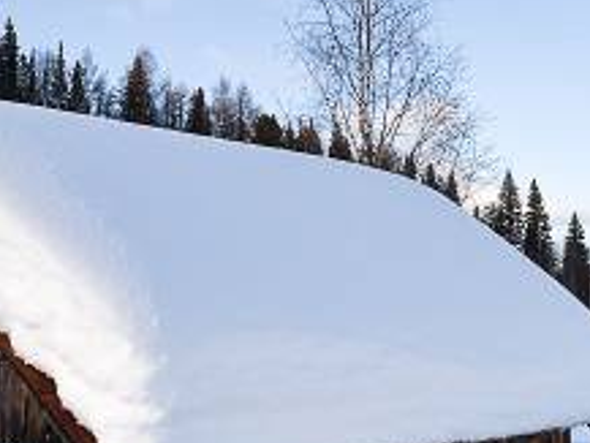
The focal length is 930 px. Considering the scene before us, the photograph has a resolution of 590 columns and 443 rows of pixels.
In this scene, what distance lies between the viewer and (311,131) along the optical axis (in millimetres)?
25517

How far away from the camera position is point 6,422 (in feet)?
24.8

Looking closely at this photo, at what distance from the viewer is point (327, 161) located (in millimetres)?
13733

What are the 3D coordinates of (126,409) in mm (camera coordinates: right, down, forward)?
(-1202, 1344, 6559)

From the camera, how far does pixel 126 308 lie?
7.07m

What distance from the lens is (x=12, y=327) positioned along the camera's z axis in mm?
7087

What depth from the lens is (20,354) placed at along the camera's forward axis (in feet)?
23.1

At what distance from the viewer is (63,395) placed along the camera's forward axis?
6768mm

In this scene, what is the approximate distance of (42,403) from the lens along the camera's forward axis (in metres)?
7.00

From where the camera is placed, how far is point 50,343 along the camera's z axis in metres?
6.93
